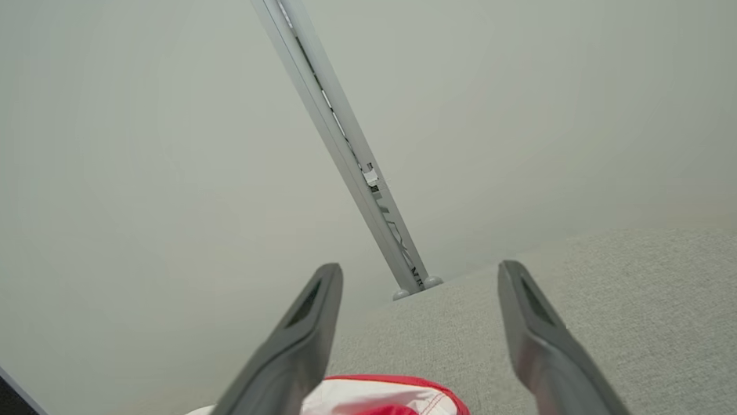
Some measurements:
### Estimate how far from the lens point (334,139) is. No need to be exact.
Approximately 71 cm.

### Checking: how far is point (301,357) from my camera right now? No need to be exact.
It's roughly 8 cm from the lens.

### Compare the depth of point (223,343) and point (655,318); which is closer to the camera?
Point (655,318) is closest.

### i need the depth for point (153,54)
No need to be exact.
About 70 cm.

